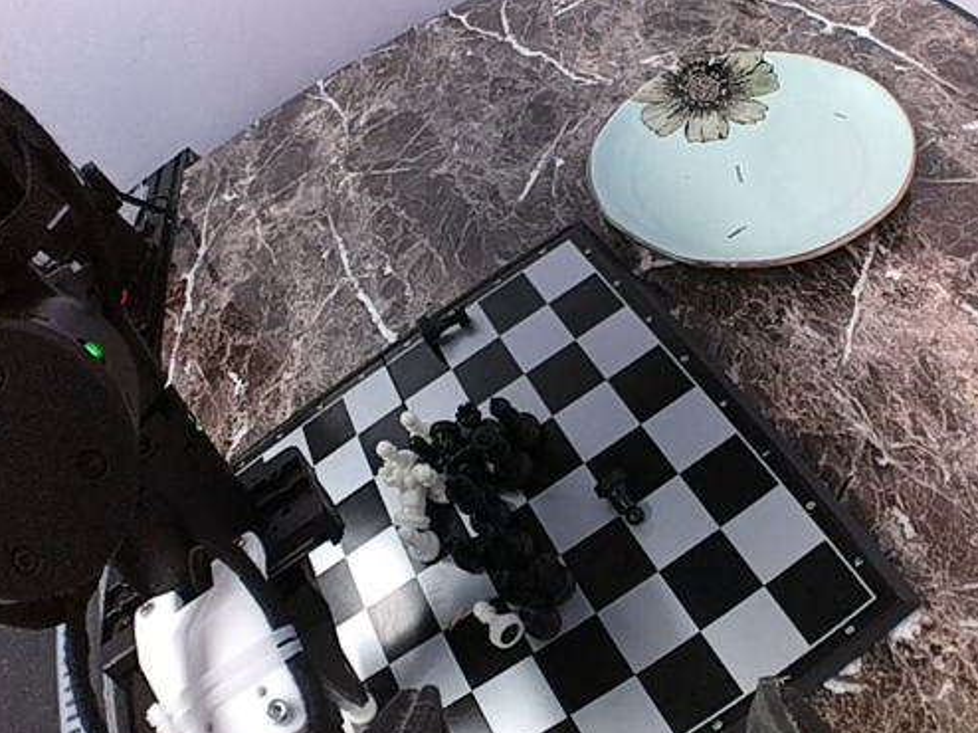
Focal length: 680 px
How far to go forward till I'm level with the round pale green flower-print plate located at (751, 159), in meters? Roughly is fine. 0.35 m forward.
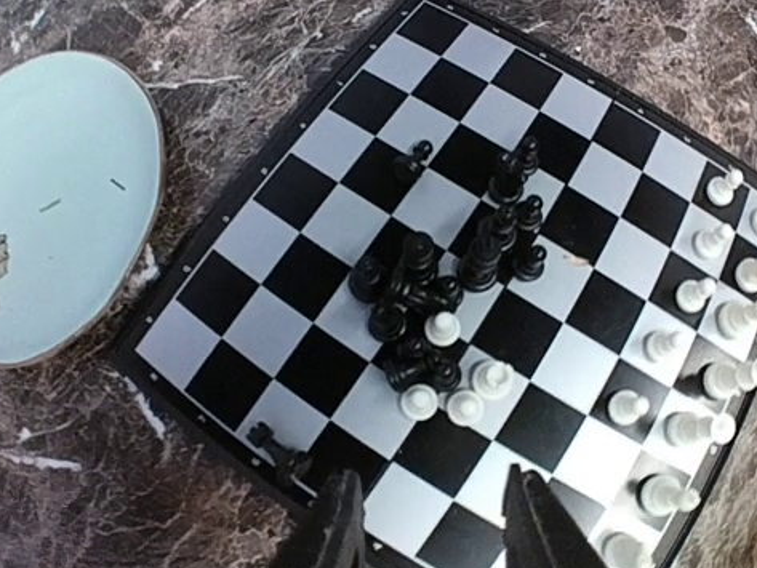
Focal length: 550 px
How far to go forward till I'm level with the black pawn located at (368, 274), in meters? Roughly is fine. 0.14 m forward.
